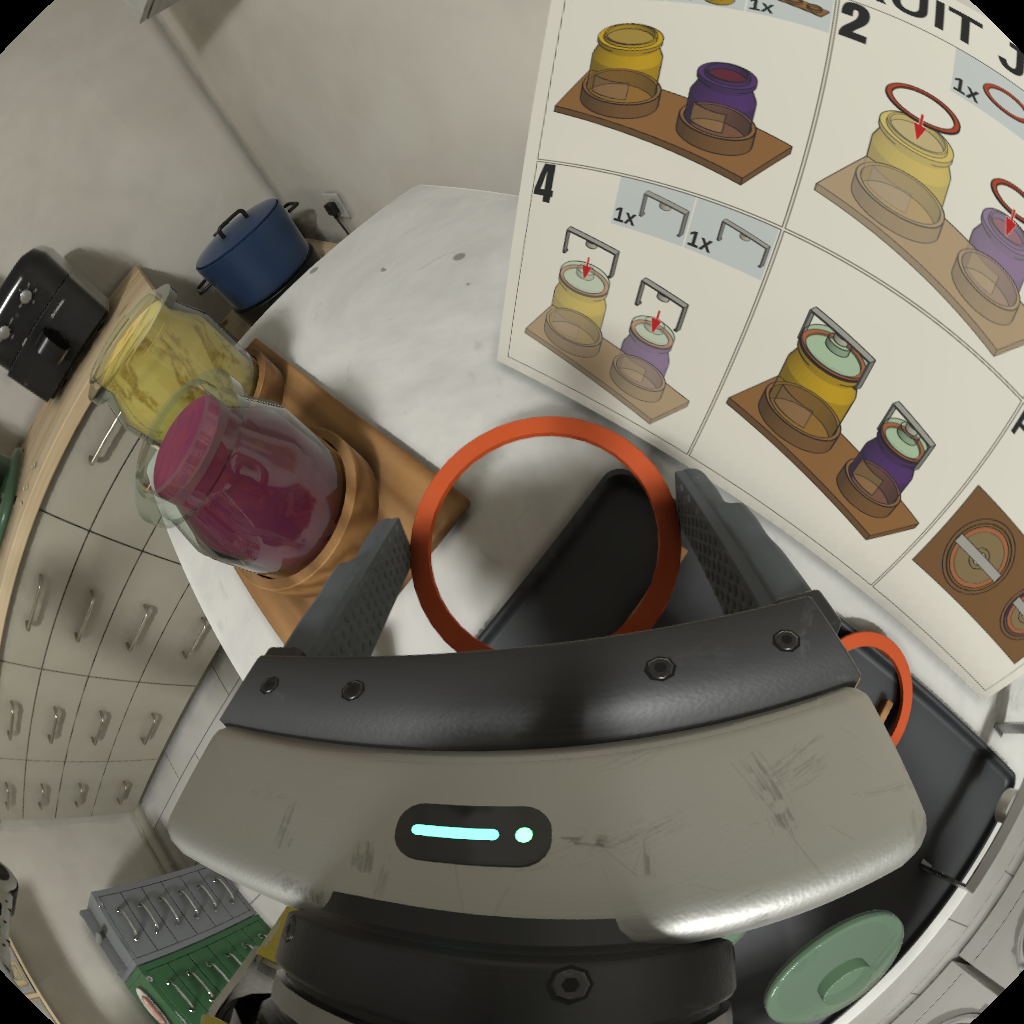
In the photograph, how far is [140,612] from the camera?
811mm

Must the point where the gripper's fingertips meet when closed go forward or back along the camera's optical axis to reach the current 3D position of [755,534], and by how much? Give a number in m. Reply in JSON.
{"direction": "back", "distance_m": 0.057}

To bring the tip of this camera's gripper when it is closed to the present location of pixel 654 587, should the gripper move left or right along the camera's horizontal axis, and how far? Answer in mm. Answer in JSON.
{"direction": "right", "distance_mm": 40}

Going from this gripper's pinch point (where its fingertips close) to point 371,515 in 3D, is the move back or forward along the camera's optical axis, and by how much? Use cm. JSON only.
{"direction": "forward", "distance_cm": 8.4}

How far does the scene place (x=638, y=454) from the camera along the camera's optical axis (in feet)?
0.503

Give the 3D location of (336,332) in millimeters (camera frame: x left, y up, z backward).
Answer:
(163, 167, -336)

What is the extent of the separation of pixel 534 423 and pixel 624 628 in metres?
0.088

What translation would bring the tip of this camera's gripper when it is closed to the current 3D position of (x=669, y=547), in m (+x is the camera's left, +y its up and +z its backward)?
(-0.047, -0.011, 0.013)

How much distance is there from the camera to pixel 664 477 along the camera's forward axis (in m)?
0.226

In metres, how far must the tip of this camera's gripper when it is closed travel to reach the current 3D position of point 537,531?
0.080

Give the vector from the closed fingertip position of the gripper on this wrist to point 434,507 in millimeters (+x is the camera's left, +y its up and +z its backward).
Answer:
(40, 4, -12)

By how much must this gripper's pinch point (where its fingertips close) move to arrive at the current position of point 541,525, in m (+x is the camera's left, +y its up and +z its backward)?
(-0.007, -0.006, -0.080)

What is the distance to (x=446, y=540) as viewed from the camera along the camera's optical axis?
9.53 inches

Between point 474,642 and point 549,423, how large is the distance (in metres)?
0.091

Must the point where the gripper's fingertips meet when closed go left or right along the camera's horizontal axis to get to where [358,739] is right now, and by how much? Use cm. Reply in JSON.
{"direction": "left", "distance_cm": 3.3}

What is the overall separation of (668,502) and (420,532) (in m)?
0.096

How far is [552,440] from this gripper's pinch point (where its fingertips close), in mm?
108

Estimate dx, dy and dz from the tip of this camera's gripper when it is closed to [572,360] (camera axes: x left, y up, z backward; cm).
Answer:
(-2.7, 9.2, -8.1)

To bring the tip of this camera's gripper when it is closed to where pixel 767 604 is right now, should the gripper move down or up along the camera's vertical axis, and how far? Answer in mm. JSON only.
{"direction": "down", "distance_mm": 18}

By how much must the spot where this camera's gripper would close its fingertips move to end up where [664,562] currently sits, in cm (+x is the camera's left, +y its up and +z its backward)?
(-4.4, -1.6, 1.4)
